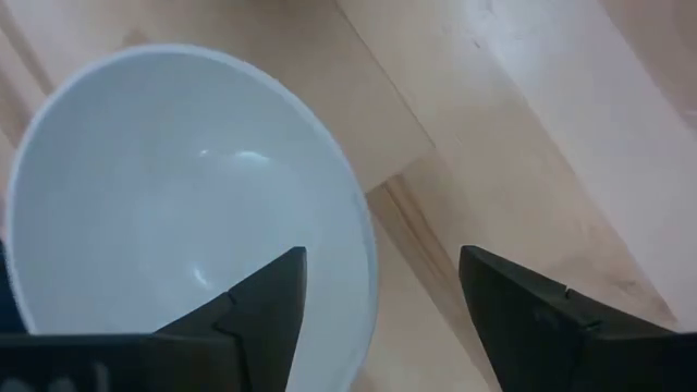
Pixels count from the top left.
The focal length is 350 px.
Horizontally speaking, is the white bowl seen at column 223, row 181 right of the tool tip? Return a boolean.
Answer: false
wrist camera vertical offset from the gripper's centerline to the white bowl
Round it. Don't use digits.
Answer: up: one centimetre
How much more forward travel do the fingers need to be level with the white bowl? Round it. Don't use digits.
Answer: five centimetres
